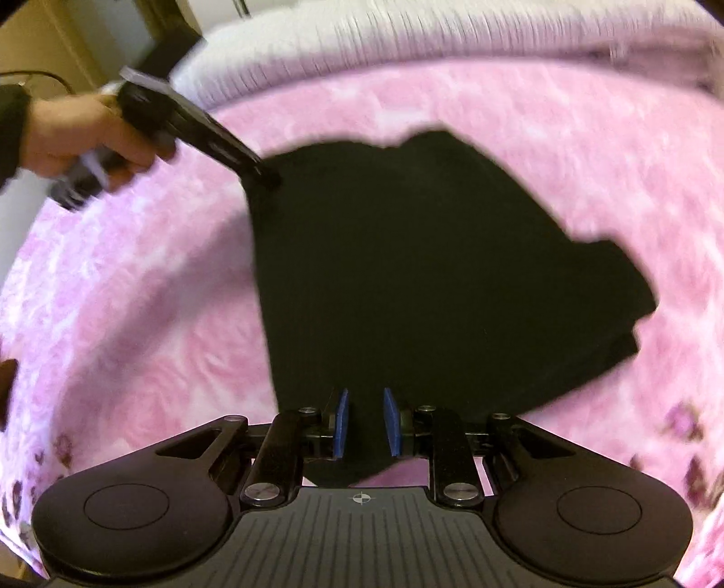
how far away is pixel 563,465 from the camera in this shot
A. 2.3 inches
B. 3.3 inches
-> A
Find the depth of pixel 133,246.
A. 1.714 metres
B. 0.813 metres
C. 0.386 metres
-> C
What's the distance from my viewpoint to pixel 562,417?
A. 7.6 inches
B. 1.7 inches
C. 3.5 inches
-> A
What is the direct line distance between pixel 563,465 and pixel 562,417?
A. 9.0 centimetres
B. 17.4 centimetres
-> B
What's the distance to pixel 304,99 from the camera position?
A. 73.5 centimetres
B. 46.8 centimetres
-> B
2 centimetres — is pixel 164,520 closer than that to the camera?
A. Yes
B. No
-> B
